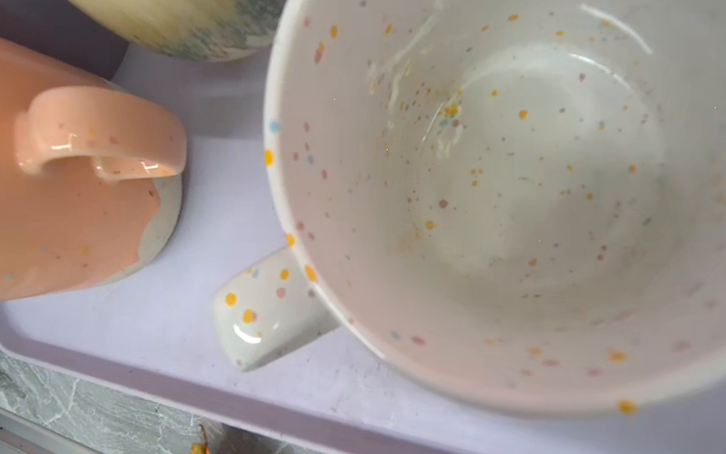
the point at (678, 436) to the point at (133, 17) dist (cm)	20
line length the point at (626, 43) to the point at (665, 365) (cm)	9
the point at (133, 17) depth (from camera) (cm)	13
